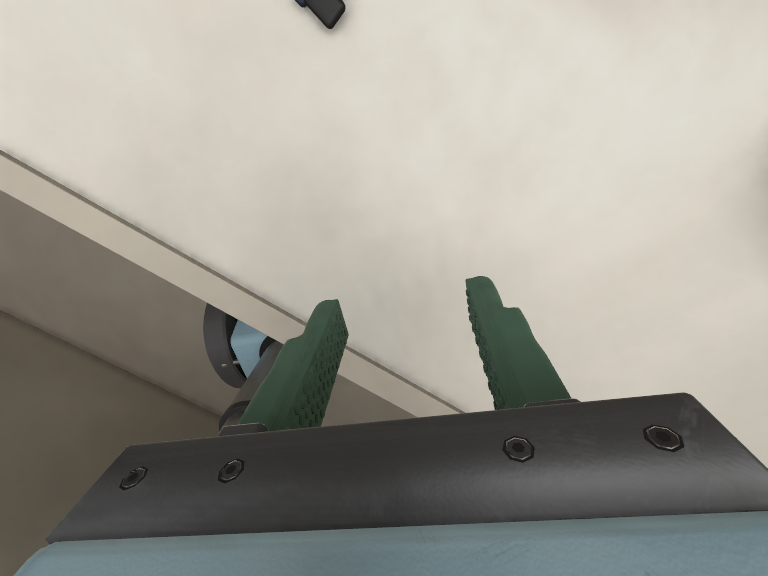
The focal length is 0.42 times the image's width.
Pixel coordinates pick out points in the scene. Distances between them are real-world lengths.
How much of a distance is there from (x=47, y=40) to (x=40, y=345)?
1639 millimetres

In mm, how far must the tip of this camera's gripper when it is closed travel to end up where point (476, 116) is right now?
231

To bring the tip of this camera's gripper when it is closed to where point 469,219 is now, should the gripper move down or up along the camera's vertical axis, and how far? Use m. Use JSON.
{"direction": "up", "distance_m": 0.078}

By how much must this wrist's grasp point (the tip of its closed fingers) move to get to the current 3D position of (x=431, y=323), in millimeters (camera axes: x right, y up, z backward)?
(47, -33, -246)

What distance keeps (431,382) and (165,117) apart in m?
0.41

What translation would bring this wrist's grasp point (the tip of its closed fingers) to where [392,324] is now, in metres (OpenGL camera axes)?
(0.001, -0.034, -0.250)

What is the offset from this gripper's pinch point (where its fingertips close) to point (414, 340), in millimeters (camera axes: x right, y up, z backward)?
(28, -54, -258)

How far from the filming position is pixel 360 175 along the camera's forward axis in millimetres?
331

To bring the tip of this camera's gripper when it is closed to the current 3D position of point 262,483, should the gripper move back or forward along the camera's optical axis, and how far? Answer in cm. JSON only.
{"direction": "back", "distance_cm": 9.4}

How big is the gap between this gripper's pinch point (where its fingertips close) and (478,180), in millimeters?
221

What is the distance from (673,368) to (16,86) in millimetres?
748

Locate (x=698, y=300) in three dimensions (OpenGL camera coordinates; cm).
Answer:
(33.4, -1.3, -36.1)

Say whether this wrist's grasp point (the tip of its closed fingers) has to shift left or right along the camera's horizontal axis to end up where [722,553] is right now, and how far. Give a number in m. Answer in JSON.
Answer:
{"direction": "right", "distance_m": 0.028}

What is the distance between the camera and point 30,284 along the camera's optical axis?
1.35 metres

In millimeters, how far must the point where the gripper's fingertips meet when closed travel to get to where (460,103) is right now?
232

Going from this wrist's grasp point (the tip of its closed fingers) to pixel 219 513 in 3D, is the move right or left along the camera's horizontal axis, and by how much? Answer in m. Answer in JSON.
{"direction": "left", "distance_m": 0.035}

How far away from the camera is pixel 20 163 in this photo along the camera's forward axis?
13.67 inches

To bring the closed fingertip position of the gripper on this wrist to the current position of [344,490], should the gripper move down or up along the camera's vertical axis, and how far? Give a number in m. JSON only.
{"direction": "down", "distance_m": 0.023}

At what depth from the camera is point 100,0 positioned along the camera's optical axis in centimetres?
28.4

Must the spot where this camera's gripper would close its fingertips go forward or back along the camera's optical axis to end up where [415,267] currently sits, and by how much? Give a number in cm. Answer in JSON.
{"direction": "forward", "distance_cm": 21.6}
